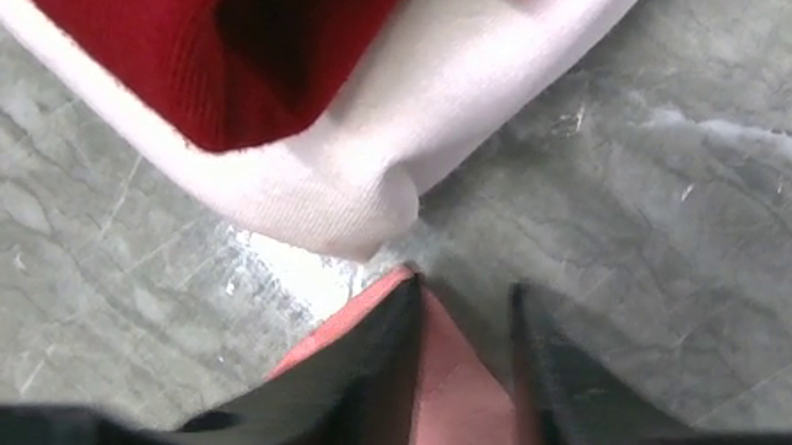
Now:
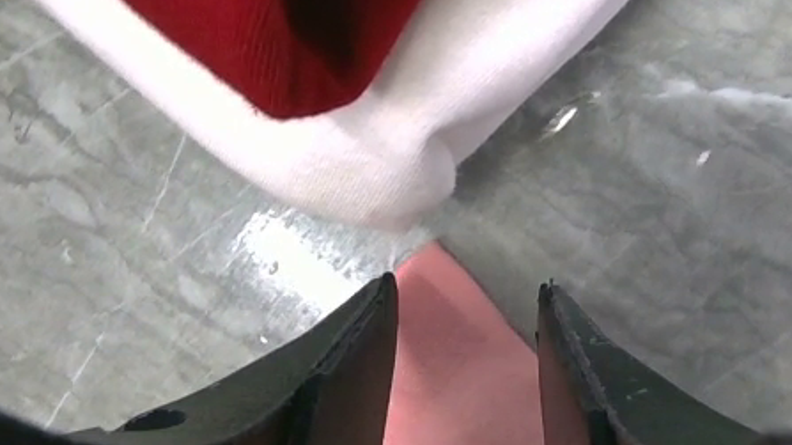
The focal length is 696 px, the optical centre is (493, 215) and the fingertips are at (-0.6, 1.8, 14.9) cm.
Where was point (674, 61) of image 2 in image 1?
[660, 89]
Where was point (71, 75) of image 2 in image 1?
[30, 73]
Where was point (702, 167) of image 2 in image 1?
[685, 201]
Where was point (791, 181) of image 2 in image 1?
[777, 220]
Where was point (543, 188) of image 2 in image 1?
[518, 216]
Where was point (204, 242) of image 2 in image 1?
[163, 254]
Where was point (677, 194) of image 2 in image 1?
[659, 228]
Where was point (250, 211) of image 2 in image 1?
[212, 225]
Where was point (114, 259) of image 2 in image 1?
[68, 268]
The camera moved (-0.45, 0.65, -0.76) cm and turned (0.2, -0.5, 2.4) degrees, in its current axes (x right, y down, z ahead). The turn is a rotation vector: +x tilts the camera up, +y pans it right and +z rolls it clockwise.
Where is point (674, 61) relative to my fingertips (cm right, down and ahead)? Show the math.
In image 1: (660, 89)
Lens distortion: small
With the camera's turn undone = (660, 89) rotated by (-0.2, 0.5, -2.4) degrees = (661, 84)
Parallax in y = 84 − 61 = 23 px
Pixels from centre = 84 − 215 = -131 px
Depth = (focal length × move down − pixels from centre × move ahead) ÷ parallax = (696 × 0.65 − (-131) × (-0.76)) ÷ 23 = (452.4 − 99.56) ÷ 23 = 352.84 ÷ 23 = 15.3 cm
Right of the camera = (x − centre x) × depth ÷ focal length = (674 − 493) × 15.3 ÷ 696 = 4.0 cm
Down from the camera = (y − centre y) × depth ÷ focal length = (61 − 215) × 15.3 ÷ 696 = -3.4 cm
Offset = (right, down, depth) − fingertips = (4.0, -3.4, 15.3) − (-0.6, 1.8, 14.9) = (4.6, -5.2, 0.4) cm
Between the fingers? no
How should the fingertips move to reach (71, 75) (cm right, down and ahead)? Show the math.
In image 1: (30, 73)
Lens distortion: small
With the camera's turn undone = (30, 73) rotated by (-0.2, 0.5, -2.4) degrees = (34, 96)
Parallax in x = 34 − 71 = -37 px
Pixels from centre = 34 − 493 = -459 px
Depth = (focal length × move right − pixels from centre × move ahead) ÷ parallax = (696 × (-0.45) − (-459) × (-0.76)) ÷ (-37) = (-313.2 − 348.84) ÷ (-37) = -662.04 ÷ (-37) = 17.9 cm
Right of the camera ≈ -11.0 cm
Down from the camera ≈ -3.7 cm
Offset = (right, down, depth) − fingertips = (-11.0, -3.7, 17.9) − (-0.6, 1.8, 14.9) = (-10.4, -5.5, 3.0) cm
Between the fingers? no
